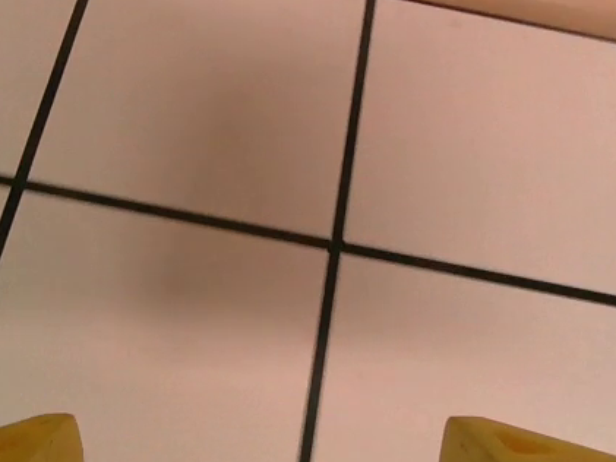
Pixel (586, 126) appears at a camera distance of 21 centimetres.
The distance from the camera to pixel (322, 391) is 17 centimetres.
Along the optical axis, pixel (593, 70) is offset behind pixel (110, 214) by 4 centimetres.
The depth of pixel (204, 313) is 17 centimetres.
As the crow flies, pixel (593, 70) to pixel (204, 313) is 16 centimetres.
